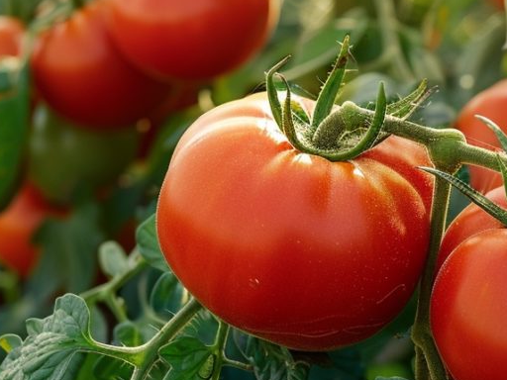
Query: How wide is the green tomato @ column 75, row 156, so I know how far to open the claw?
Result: 4.9 cm
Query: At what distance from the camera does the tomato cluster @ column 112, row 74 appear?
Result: 75.0 cm
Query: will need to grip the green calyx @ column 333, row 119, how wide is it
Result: 4.2 cm
